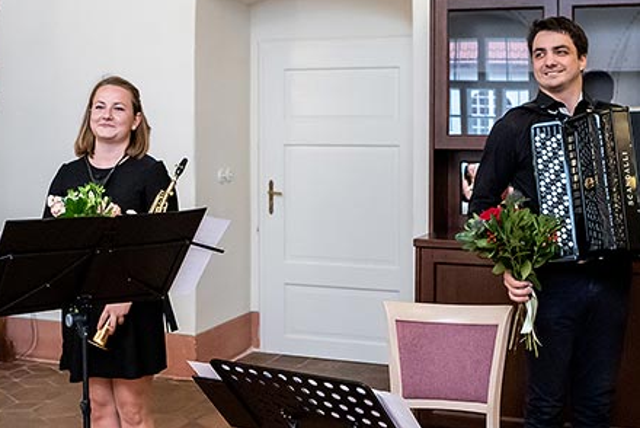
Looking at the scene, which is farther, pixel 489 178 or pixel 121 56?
pixel 121 56

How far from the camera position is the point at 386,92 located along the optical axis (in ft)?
16.7

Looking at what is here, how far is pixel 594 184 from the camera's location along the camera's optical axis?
2.56m

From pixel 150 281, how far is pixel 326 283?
2.95 metres

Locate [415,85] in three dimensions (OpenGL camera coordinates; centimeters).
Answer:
(50, 67, -435)

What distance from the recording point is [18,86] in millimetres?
5344

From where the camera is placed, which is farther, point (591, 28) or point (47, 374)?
point (47, 374)

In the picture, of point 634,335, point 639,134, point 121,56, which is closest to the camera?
point 639,134

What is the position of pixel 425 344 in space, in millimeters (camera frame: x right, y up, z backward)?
(350, -428, -2782)

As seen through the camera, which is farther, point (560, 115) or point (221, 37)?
point (221, 37)

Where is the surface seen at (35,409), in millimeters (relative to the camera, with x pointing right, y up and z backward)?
(-1443, -996, -4468)

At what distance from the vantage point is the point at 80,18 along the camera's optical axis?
515cm

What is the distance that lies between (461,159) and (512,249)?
177 cm

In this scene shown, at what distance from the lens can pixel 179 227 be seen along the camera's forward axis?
7.99 ft

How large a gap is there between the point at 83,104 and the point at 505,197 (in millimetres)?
3250

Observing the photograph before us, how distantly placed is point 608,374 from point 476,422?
1263 mm

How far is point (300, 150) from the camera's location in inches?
211

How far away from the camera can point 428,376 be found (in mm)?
2783

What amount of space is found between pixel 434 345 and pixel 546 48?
103 centimetres

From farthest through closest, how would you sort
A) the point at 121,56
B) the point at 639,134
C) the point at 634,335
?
the point at 121,56
the point at 634,335
the point at 639,134

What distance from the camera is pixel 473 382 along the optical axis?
2.75 metres

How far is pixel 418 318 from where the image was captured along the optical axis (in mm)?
2768

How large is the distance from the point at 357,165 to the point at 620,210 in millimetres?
2784
